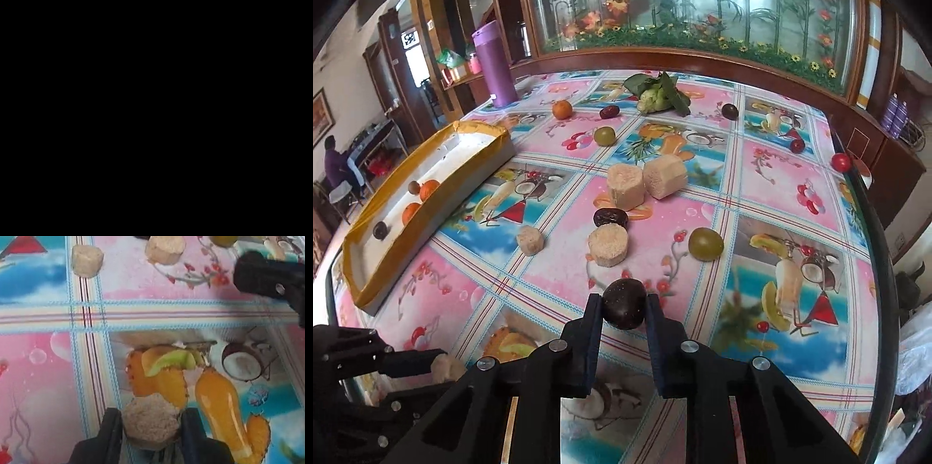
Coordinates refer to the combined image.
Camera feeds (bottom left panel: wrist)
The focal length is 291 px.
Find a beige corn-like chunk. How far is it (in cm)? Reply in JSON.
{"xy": [151, 418], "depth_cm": 11.3}
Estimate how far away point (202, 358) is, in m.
0.179
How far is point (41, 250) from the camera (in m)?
0.193
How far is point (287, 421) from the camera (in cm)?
16.9
